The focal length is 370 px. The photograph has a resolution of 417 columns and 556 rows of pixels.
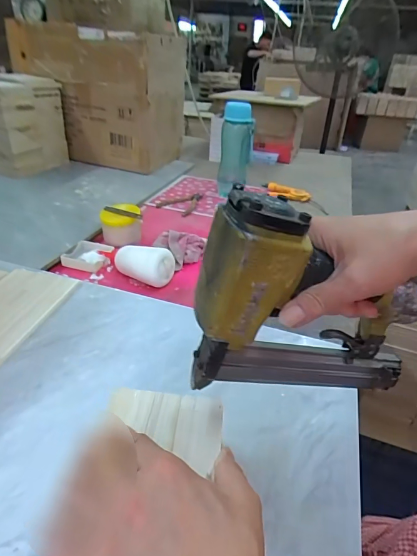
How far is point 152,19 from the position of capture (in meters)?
1.329

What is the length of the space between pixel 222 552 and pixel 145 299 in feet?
1.309

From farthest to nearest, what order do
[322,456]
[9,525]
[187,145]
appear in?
[187,145], [322,456], [9,525]

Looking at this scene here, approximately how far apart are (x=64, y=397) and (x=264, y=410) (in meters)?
0.218

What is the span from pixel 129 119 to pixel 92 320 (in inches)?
29.16

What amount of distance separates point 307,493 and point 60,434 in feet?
0.781

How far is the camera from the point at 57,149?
1093mm

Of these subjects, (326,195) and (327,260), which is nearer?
(327,260)

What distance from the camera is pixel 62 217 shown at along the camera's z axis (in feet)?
2.654

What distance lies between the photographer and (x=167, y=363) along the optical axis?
0.455 m

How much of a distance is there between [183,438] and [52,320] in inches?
11.54

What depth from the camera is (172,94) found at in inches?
44.06

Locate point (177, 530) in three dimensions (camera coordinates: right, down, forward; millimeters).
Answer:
(-17, 137, 197)

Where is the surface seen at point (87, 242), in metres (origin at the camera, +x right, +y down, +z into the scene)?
(-0.236, -0.069, 0.714)

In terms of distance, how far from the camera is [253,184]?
1.111 m

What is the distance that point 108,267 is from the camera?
2.202ft

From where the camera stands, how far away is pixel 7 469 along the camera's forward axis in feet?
1.068

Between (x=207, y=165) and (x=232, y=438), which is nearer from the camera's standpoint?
(x=232, y=438)

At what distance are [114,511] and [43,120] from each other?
3.438 feet

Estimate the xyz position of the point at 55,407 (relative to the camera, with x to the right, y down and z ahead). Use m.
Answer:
(-0.160, 0.136, 0.383)

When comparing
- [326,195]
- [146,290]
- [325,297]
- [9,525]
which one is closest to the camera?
[325,297]

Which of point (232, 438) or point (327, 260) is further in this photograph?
point (232, 438)

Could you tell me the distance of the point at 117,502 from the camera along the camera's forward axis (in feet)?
0.696
